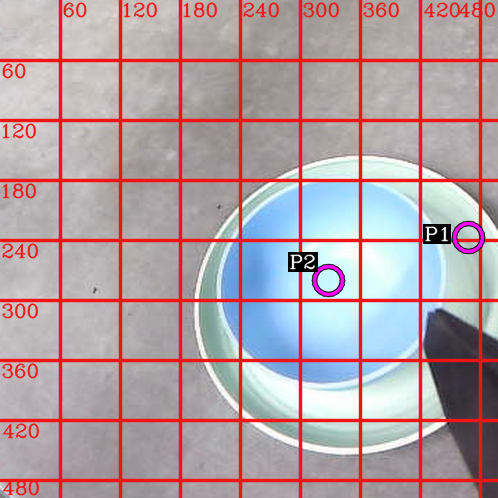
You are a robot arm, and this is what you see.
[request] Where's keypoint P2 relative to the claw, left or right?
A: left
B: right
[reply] B: right
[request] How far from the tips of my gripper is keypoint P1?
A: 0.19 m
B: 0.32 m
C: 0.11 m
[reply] B: 0.32 m
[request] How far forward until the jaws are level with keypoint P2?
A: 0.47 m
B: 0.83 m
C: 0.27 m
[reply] C: 0.27 m
